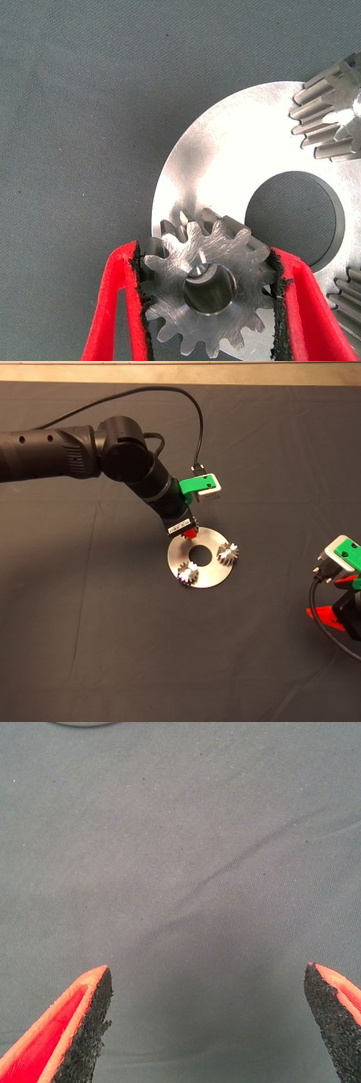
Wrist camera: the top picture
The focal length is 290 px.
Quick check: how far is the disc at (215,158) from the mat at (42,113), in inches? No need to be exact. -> Approximately 3 in.
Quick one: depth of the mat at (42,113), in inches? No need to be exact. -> Approximately 5 in.
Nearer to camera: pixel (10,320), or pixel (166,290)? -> Pixel (166,290).
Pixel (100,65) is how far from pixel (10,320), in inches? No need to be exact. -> Approximately 5 in.
